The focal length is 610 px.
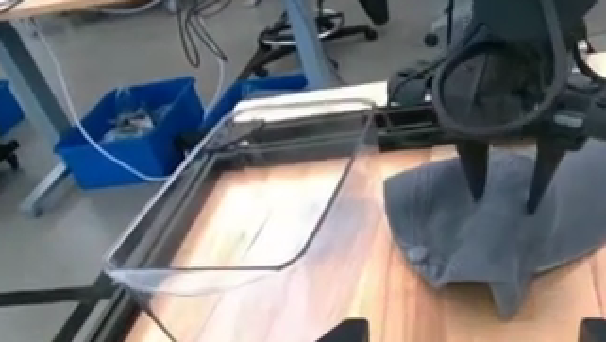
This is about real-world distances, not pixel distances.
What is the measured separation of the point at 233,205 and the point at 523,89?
393mm

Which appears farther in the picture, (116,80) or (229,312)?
(116,80)

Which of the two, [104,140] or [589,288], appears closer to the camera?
[589,288]

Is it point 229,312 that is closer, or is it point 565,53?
point 565,53

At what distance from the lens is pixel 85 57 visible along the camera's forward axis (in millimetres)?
3959

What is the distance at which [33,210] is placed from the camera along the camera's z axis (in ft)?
9.253

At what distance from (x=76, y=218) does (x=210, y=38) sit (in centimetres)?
154.6

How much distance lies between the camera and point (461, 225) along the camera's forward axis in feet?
1.567

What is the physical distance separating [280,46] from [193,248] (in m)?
2.938

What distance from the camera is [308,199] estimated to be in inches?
25.46

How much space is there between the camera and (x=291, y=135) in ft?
2.448

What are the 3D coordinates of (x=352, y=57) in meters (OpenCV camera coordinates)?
(0.256, -0.558, 3.137)

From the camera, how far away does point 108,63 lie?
380.9cm

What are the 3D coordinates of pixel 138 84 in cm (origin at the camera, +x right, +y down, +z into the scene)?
(-80.7, -42.7, 338.9)

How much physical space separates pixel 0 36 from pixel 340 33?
150.9cm

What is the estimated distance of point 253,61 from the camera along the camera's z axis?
3373 millimetres

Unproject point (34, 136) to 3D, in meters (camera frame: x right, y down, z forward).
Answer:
(-1.381, -0.160, 3.583)

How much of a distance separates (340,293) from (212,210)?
23.3 centimetres

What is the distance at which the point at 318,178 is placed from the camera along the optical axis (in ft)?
2.216

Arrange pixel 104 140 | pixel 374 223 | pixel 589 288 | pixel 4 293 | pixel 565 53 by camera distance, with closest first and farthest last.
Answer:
pixel 565 53, pixel 589 288, pixel 374 223, pixel 4 293, pixel 104 140

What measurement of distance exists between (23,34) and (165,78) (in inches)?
24.72

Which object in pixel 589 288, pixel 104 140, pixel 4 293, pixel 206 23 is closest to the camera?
pixel 589 288

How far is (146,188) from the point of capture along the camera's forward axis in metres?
2.765
